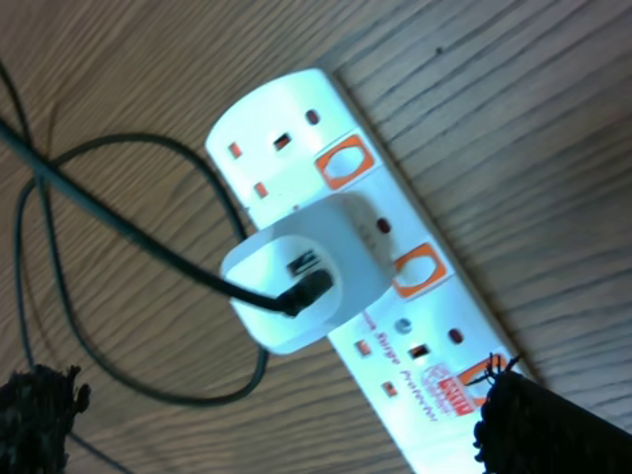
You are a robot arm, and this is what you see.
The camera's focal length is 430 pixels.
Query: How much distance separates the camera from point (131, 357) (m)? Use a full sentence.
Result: In camera coordinates, point (131, 357) has a depth of 0.299 metres.
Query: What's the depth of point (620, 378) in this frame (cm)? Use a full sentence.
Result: Relative to the camera, point (620, 378) sits at a depth of 18.7 centimetres.
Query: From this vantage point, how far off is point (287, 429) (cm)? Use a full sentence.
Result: From the lens, point (287, 429) is about 26.3 centimetres away.
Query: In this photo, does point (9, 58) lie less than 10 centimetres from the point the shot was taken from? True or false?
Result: false
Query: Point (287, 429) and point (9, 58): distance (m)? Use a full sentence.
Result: The vector from point (287, 429) to point (9, 58) has a length of 0.308 metres.
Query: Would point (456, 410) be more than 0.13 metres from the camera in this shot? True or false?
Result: true
